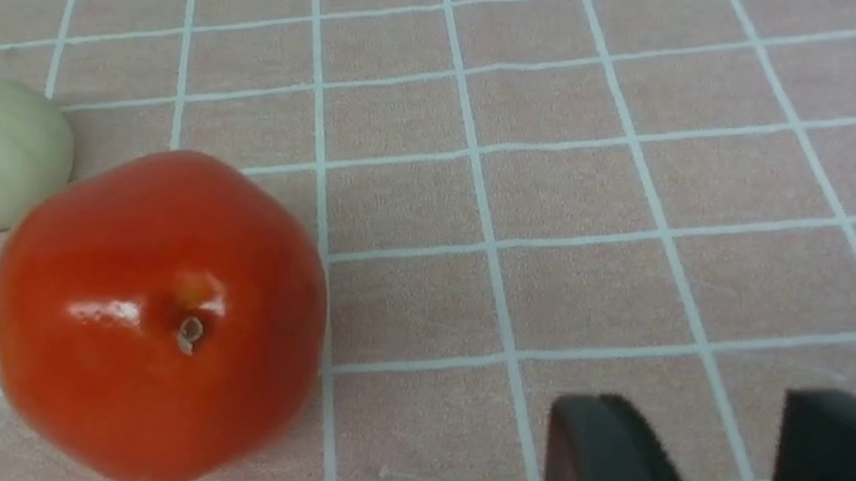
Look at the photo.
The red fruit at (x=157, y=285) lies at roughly 9.0 inches from the camera.
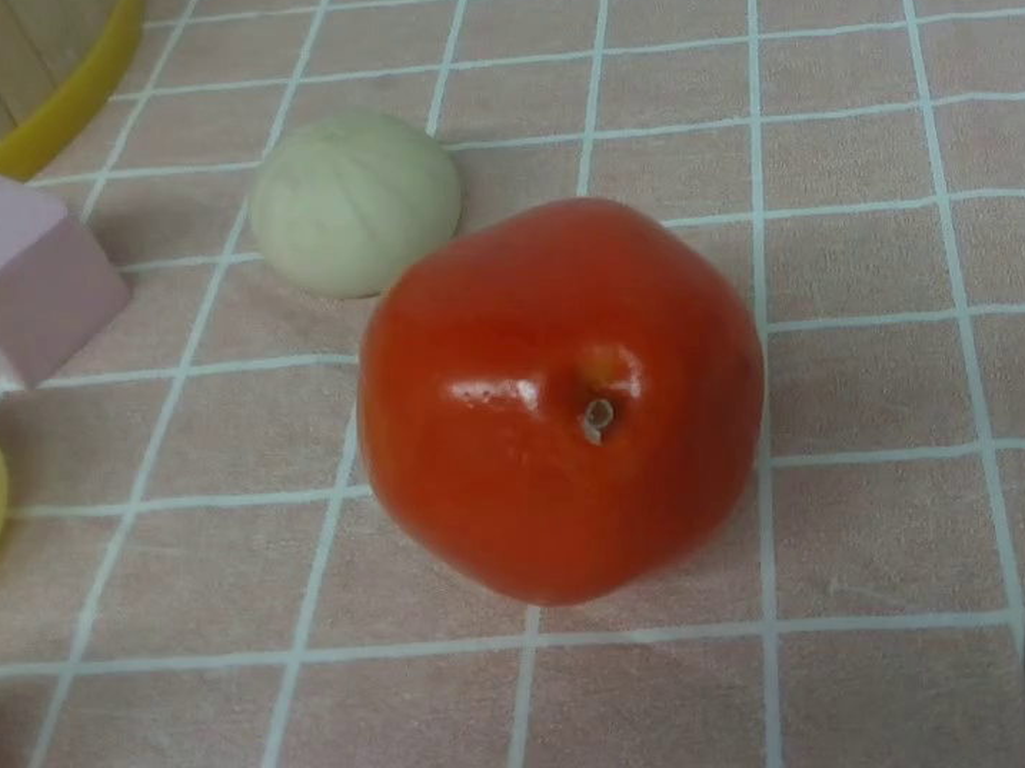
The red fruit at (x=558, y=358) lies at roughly 8.9 inches from the camera.
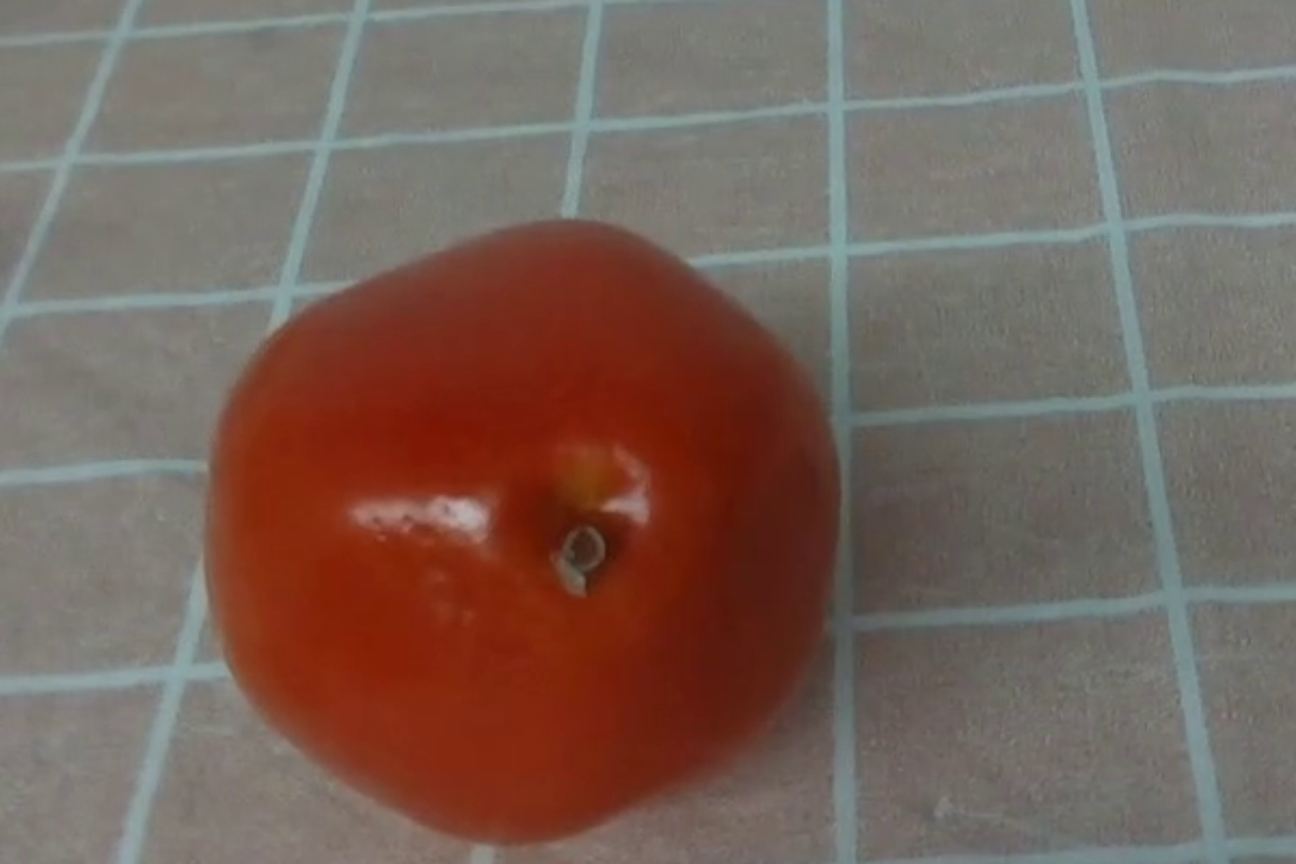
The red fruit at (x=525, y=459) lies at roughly 8.8 inches from the camera.
